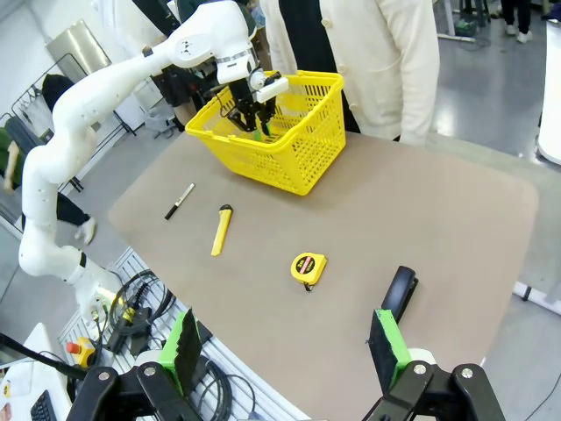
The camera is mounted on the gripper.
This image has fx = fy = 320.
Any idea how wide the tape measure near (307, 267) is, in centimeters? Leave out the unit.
5.9
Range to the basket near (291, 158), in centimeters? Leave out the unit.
61.6
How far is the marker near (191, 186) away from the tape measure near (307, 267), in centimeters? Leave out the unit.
60.9
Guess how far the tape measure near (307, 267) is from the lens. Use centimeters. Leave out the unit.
58.3
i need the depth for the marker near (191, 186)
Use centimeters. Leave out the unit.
104.6
